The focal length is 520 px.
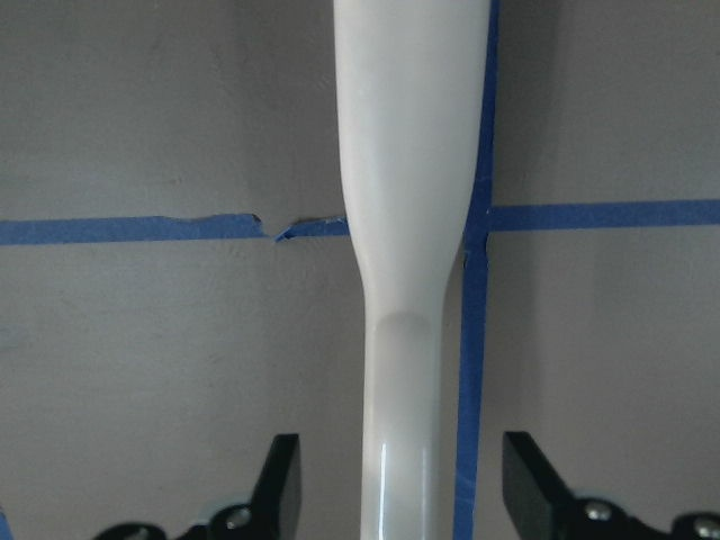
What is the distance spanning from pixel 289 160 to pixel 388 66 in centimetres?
7.2

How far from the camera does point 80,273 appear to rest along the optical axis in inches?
8.42

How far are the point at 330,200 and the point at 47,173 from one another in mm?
109

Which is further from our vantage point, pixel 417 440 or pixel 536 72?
pixel 536 72

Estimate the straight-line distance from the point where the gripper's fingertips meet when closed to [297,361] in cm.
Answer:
7.8

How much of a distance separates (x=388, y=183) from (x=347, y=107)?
2.3 cm

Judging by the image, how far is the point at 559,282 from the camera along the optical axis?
8.14 inches

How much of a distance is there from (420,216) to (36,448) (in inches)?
8.83

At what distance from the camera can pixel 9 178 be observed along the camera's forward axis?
0.658 ft

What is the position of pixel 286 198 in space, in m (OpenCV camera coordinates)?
(-0.029, -0.028, 0.199)

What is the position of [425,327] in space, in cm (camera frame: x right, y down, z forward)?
(1.9, 1.6, 15.1)

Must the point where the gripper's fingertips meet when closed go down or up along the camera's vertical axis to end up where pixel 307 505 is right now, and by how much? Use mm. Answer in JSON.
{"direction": "down", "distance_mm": 56}

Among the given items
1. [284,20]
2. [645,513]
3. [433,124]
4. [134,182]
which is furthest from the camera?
[645,513]

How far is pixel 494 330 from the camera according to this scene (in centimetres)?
21.6

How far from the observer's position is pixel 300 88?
185 mm

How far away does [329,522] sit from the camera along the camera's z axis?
25.8 centimetres

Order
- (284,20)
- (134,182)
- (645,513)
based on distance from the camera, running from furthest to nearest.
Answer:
(645,513), (134,182), (284,20)

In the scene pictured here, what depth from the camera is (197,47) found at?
181mm

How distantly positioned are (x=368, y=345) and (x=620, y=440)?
149 mm

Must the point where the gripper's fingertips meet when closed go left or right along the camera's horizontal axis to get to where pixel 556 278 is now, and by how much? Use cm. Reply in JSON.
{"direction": "right", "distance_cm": 6.5}

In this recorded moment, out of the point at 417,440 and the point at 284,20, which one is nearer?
the point at 417,440

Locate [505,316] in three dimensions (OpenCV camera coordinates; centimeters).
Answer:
(5.9, 1.8, 21.3)

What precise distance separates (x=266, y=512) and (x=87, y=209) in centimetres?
14.8

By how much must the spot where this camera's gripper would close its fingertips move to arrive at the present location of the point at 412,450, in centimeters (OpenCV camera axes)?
(0.3, -0.5, -0.7)

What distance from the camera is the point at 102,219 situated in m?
0.205

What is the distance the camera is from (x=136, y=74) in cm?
18.5

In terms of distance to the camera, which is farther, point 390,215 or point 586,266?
point 586,266
